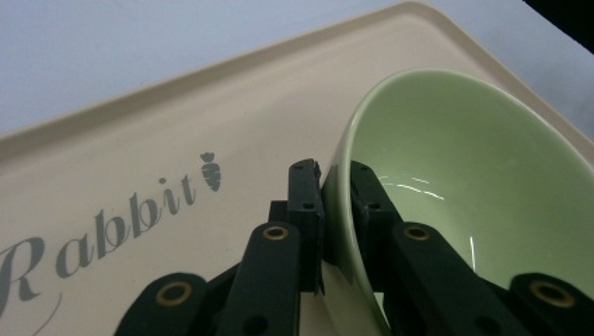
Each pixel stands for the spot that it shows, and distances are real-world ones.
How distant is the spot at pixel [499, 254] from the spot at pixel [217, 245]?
Around 11.9 centimeters.
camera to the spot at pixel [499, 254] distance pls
Around 12.8 centimeters.
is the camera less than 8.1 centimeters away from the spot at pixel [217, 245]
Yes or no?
No.
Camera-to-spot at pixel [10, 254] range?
Around 10.4 centimeters.
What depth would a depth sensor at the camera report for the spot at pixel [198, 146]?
Around 14.6 centimeters.
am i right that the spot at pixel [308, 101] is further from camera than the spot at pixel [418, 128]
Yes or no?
Yes.
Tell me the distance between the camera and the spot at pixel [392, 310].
Around 6.8 centimeters.
